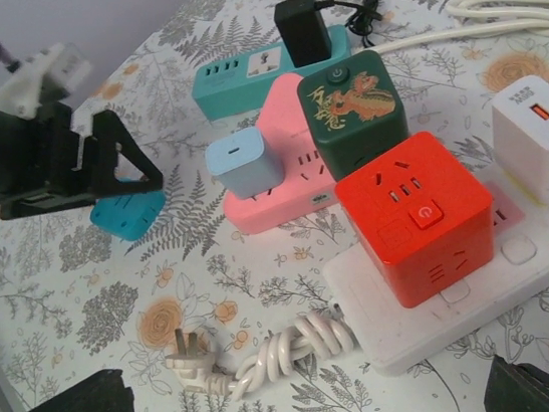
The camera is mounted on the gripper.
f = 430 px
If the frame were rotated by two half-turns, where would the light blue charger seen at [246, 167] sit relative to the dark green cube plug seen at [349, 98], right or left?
left
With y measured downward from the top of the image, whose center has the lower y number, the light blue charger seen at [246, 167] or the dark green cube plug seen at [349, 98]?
the dark green cube plug
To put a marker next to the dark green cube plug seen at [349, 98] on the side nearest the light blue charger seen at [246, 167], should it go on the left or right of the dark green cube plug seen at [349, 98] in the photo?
left
